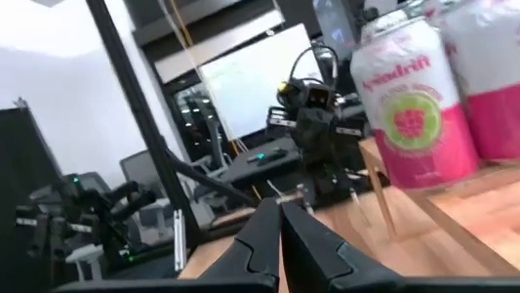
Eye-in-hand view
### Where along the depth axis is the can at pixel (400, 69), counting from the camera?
About 21.3cm

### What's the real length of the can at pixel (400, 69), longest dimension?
About 11.6cm

